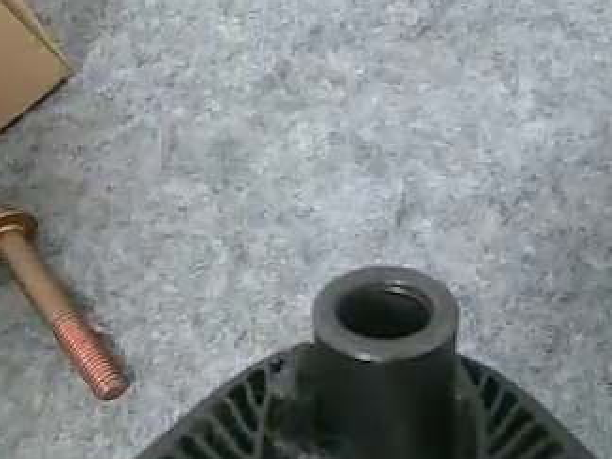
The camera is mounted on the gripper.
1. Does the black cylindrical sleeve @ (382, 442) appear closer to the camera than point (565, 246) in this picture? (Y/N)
Y
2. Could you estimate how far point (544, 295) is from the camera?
around 9.1 inches
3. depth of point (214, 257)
around 10.6 inches
